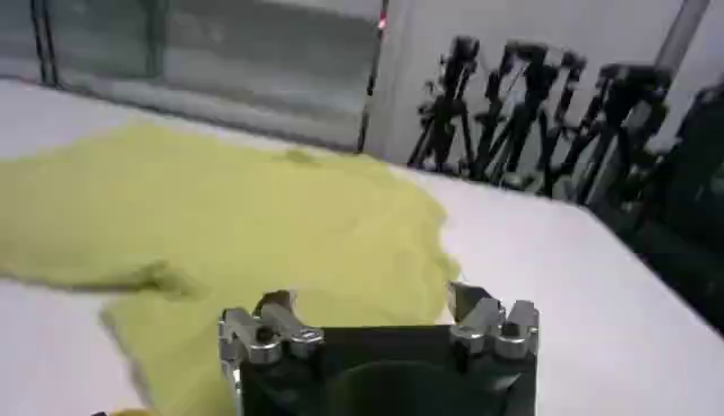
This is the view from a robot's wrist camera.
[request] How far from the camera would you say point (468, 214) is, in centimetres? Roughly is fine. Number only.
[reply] 44
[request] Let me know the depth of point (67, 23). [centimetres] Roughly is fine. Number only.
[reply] 110
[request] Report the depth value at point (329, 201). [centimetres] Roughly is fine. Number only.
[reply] 41
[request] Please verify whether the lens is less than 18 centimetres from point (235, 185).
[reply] No
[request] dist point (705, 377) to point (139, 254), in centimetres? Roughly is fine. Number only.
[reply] 41
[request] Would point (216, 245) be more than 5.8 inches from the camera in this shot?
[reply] Yes
